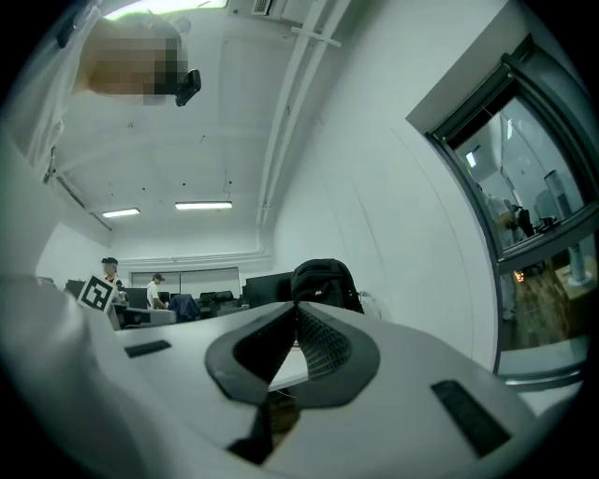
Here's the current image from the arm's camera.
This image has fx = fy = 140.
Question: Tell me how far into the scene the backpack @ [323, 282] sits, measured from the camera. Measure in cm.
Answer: around 62 cm

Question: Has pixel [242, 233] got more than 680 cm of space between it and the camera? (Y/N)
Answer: N

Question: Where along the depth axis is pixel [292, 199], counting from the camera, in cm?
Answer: around 237 cm

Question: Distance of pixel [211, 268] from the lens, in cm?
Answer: around 337 cm

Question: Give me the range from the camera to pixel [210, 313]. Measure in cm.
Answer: around 202 cm

